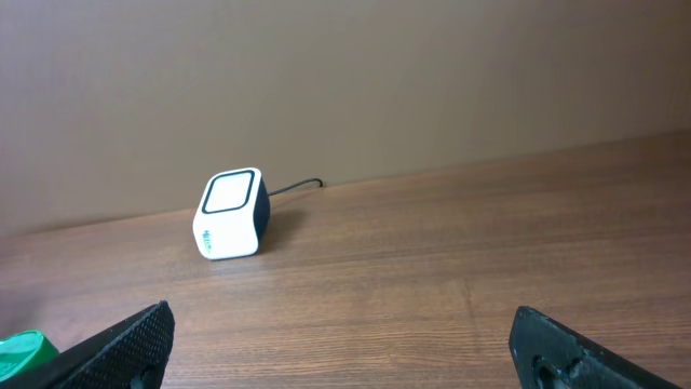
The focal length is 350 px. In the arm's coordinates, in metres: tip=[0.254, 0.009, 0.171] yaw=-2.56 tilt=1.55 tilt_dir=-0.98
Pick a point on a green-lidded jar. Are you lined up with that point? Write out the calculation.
Green-lidded jar: at (27, 350)
Where the gripper would land if lowered straight down: below the image
Error right in the image: about -0.286 m
Error up in the image: about 0.126 m
Image right, in the arm's axes = (cos(yaw), sin(yaw)) = (cos(-2.56), sin(-2.56)) = (-0.836, -0.549)
Image up, in the arm's axes = (-sin(yaw), cos(yaw)) = (0.549, -0.836)
Move = error right * image right + error up * image up = -0.286 * (-0.836, -0.549) + 0.126 * (0.549, -0.836) = (0.308, 0.052) m
Target = tip + move = (0.254, 0.009) + (0.308, 0.052) = (0.562, 0.061) m
Length of the move = sqrt(0.308^2 + 0.052^2) = 0.312 m
Lined up (within 0.02 m)? 0.312 >= 0.02, so no
